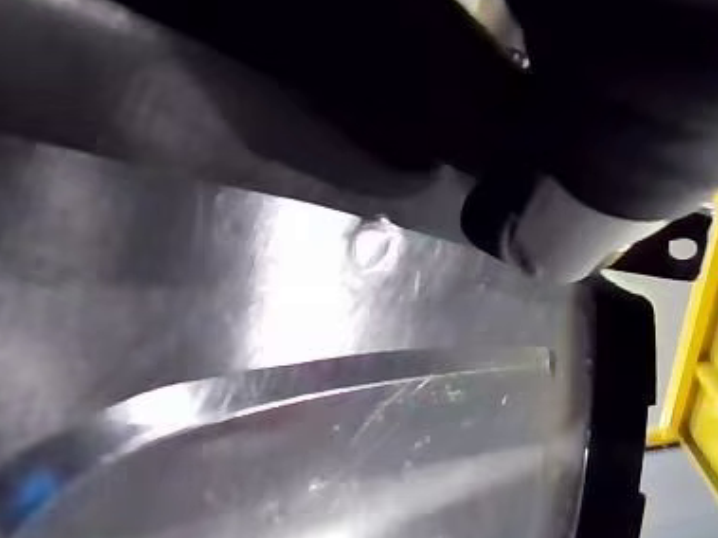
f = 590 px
Not the pixel distance, the real one: how far is pixel (116, 137) from pixel (430, 495)? No need to be exact. They're about 4 inches apart.
I want to know how far pixel (349, 393) is from the camera. No need to be exact. That's 5 inches.
Say the depth of pixel (351, 421). No need to be exact. 5 inches.
Need to know if pixel (292, 514) is further from the camera than pixel (61, 436). Return a boolean. true
